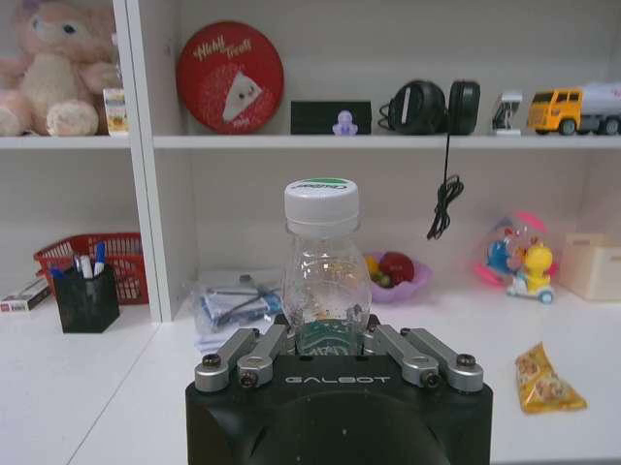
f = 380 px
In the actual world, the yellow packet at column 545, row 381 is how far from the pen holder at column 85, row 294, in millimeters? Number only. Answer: 725
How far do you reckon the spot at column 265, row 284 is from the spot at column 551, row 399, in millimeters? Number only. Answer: 539
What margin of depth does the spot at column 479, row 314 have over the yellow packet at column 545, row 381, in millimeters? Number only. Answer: 259
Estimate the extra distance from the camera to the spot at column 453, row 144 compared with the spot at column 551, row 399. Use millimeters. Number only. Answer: 162
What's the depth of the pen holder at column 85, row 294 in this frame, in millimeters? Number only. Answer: 660
